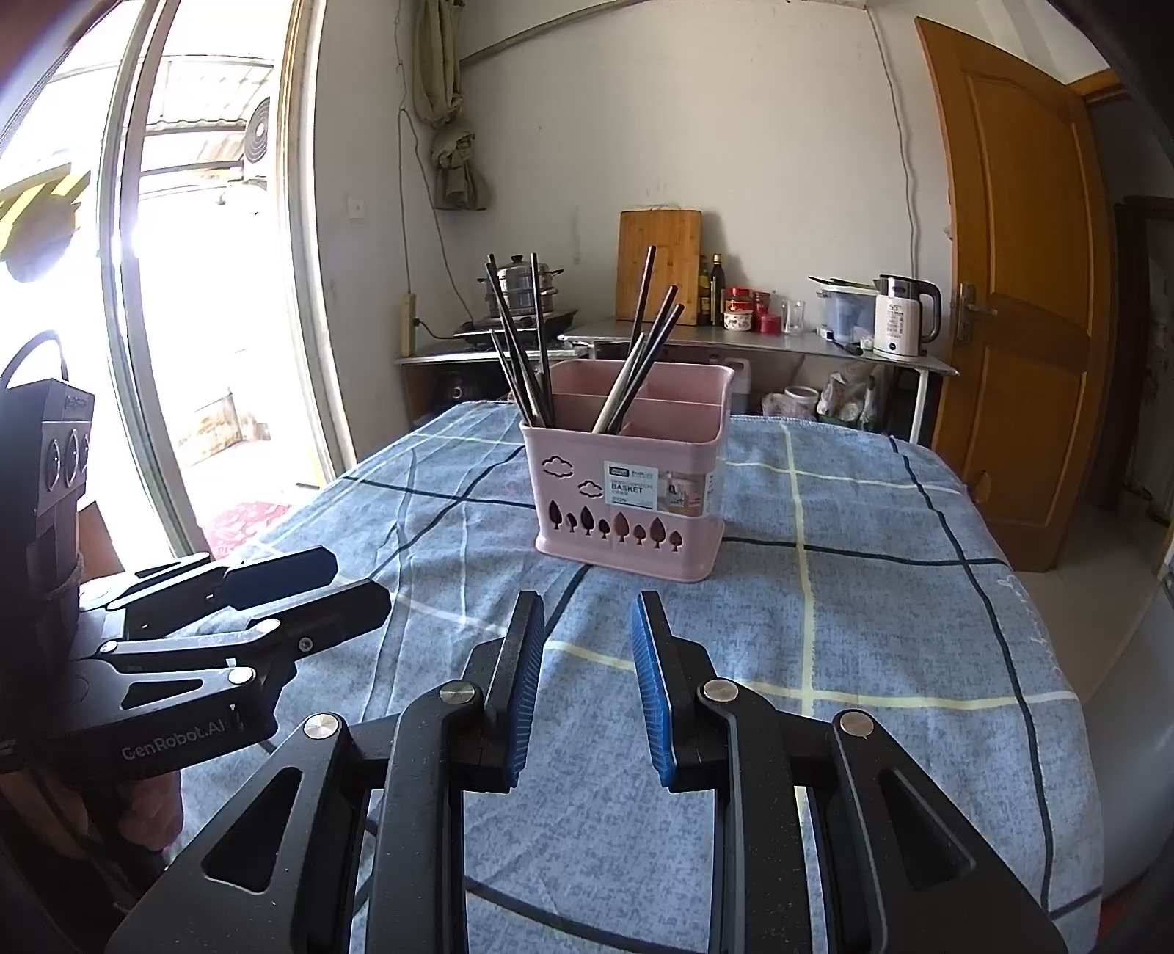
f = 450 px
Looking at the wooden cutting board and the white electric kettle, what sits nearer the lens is the white electric kettle.
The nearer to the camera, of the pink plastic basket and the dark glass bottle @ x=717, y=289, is the pink plastic basket.
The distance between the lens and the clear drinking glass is 51.8in.
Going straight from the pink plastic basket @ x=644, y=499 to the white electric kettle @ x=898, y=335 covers 44.5in.
